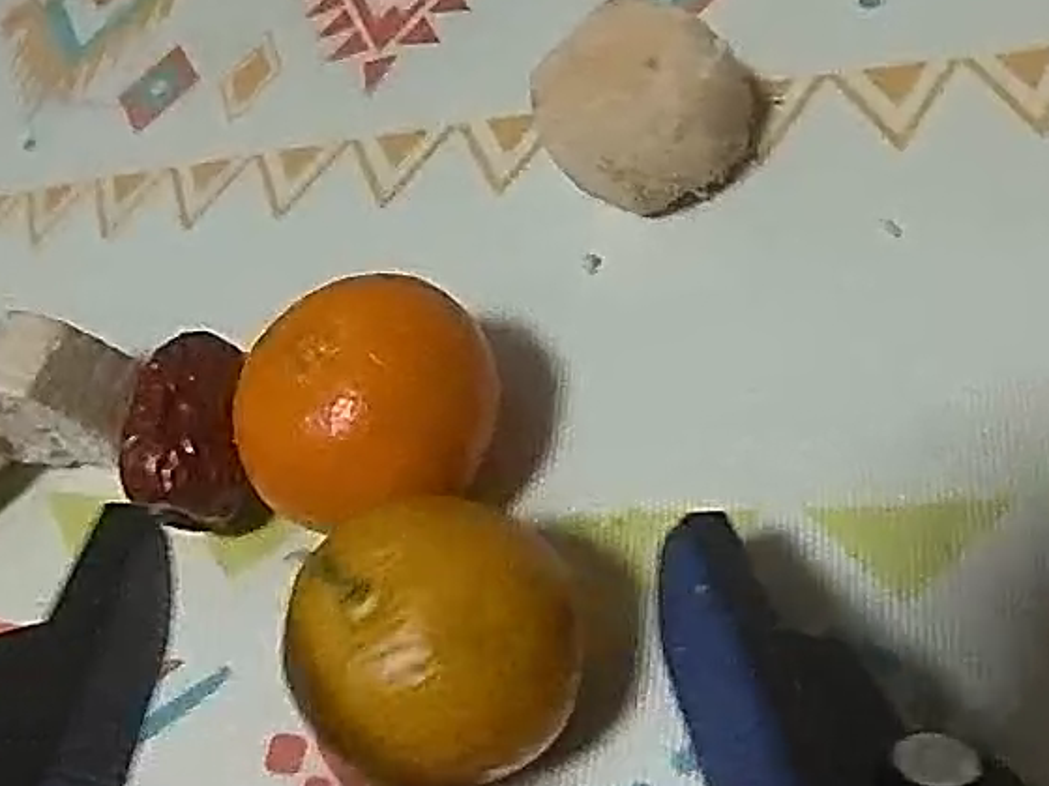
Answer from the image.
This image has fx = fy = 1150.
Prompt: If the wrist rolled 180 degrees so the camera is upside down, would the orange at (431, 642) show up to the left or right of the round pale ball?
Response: right

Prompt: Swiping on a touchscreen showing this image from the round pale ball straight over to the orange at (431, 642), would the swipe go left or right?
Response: left

